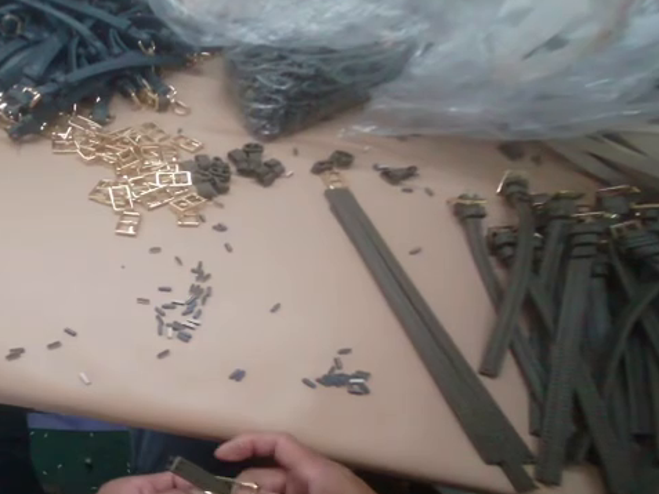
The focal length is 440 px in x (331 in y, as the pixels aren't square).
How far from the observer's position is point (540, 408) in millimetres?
343

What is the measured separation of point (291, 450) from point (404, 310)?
17.3 cm

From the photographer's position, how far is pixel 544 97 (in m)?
0.532

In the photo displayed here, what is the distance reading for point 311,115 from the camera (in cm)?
48.6

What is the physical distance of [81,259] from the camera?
304 mm

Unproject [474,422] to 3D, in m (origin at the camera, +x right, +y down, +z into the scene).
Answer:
(0.089, 0.153, 0.322)

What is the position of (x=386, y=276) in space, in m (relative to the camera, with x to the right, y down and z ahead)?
(0.038, 0.033, 0.389)

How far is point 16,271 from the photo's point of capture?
276 mm

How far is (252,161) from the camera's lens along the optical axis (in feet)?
1.413

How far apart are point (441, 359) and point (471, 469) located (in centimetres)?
9.3

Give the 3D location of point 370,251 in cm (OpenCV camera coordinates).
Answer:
(2.6, 0.7, 40.4)

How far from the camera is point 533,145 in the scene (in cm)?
57.1

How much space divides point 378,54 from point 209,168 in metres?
0.223

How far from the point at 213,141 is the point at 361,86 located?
15.6cm

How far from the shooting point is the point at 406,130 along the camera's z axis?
20.01 inches

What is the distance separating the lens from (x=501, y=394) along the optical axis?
34.6 centimetres
